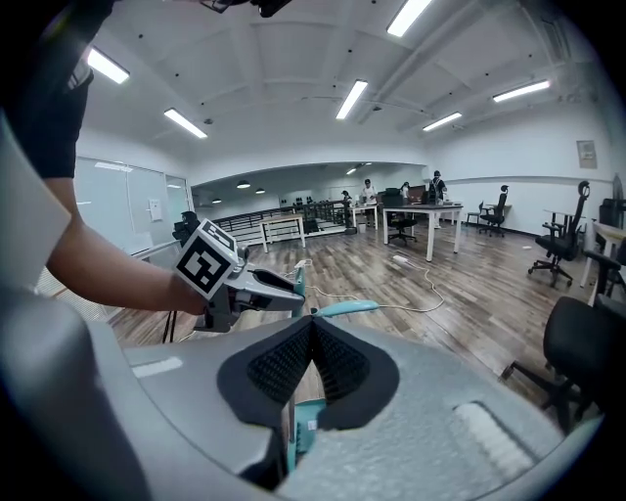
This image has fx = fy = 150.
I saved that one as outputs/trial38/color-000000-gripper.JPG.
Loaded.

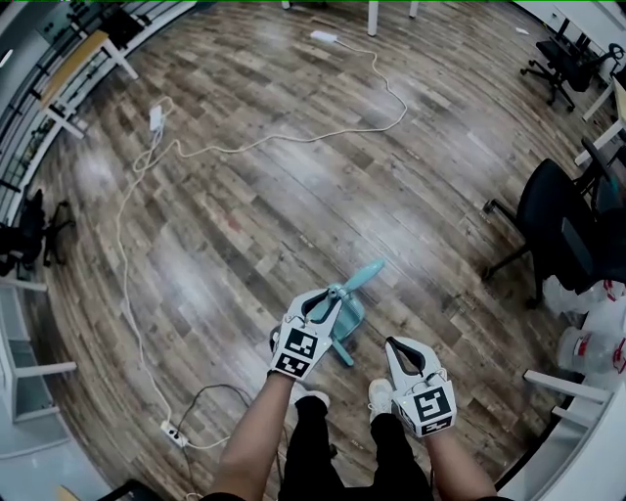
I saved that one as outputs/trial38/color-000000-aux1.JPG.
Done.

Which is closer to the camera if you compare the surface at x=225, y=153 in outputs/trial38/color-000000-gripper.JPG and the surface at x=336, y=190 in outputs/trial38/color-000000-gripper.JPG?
surface at x=225, y=153 in outputs/trial38/color-000000-gripper.JPG

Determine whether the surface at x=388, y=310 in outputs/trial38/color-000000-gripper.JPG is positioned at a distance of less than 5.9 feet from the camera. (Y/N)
Y.

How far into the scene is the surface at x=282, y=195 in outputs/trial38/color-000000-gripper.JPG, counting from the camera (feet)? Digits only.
15.8

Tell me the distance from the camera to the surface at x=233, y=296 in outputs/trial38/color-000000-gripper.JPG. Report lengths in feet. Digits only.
0.6

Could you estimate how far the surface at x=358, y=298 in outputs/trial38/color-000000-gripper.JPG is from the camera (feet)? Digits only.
4.4

